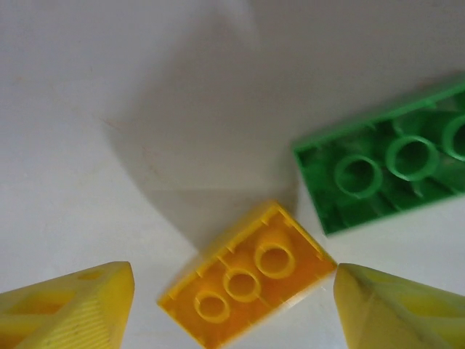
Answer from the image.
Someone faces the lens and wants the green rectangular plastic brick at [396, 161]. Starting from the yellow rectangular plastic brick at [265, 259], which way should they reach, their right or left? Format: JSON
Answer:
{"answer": "left"}
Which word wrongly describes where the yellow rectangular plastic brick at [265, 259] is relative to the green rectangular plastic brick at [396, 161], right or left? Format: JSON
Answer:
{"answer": "right"}
